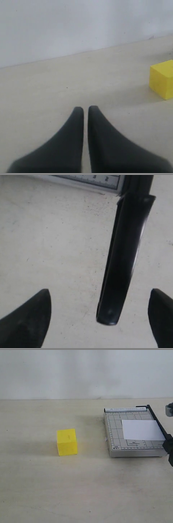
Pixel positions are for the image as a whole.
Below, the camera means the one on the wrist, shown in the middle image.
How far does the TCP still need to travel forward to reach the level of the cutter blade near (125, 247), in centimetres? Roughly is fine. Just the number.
1

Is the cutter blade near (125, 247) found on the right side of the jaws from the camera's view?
Yes.

